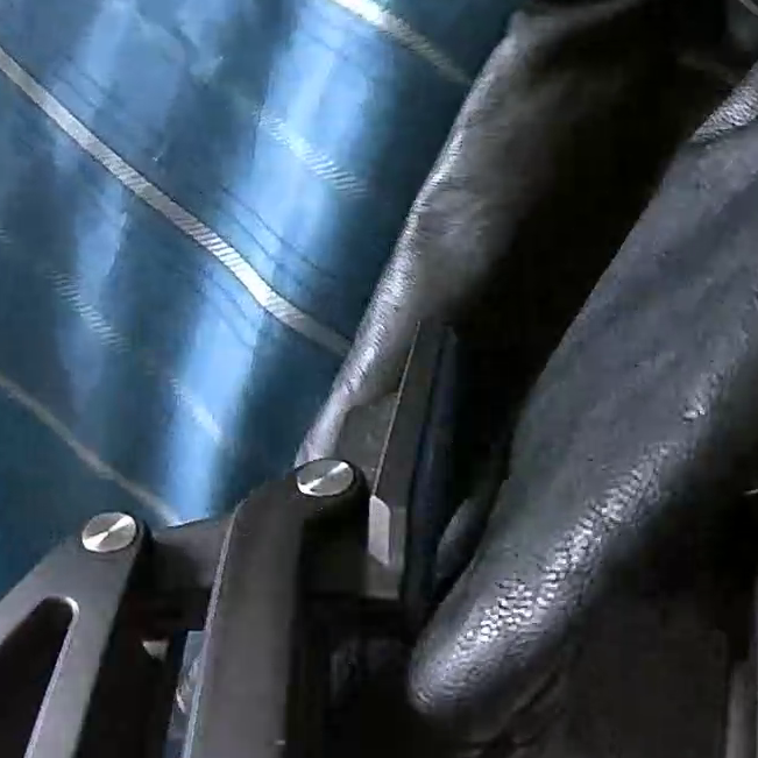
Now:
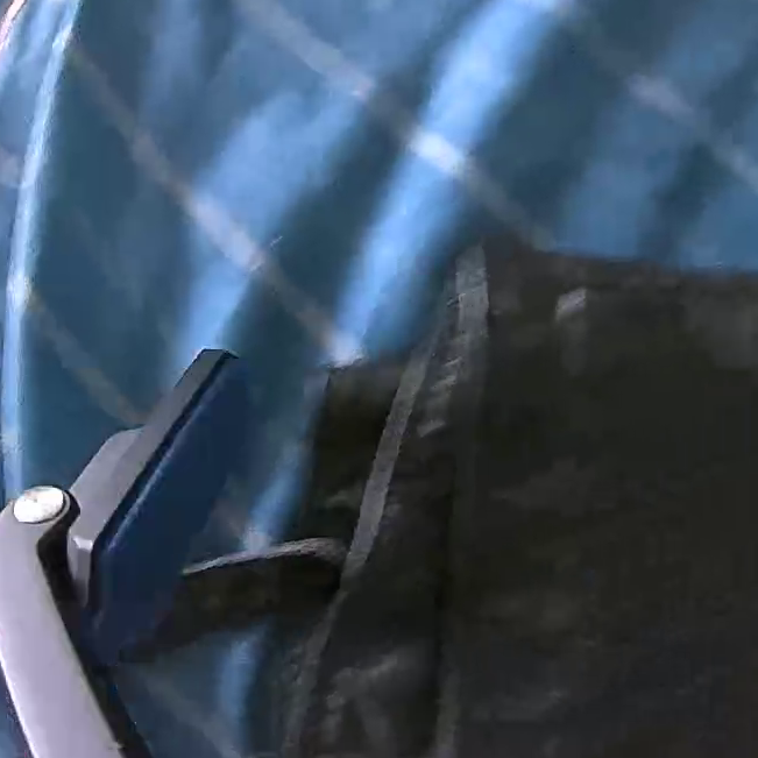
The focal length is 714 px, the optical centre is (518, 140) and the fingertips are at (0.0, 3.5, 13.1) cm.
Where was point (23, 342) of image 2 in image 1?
out of view
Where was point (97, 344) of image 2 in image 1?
out of view
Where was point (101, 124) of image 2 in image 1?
out of view
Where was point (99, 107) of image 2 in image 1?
out of view
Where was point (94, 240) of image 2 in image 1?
out of view
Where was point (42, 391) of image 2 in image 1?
out of view
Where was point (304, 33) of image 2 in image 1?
out of view
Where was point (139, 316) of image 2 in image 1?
[10, 266]
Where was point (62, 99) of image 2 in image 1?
out of view
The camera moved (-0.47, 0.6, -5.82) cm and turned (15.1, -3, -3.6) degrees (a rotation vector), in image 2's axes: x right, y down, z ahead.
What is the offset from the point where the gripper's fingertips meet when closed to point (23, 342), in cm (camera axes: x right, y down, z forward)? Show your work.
Match in image 1: out of view, so can't triangulate
Estimated depth ≈ 17.4 cm
Right of the camera ≈ -15.2 cm
Down from the camera ≈ 6.2 cm
Offset = (right, down, depth) − fingertips = (-15.2, 6.2, 17.4) − (0.0, 3.5, 13.1) = (-15.2, 2.7, 4.3) cm
Is that point where the fingertips would close? no
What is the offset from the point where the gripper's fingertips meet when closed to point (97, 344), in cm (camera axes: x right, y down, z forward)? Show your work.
Match in image 1: out of view, so can't triangulate
Estimated depth ≈ 18.7 cm
Right of the camera ≈ -13.1 cm
Down from the camera ≈ 6.3 cm
Offset = (right, down, depth) − fingertips = (-13.1, 6.3, 18.7) − (0.0, 3.5, 13.1) = (-13.1, 2.8, 5.6) cm
Is that point where the fingertips would close? no
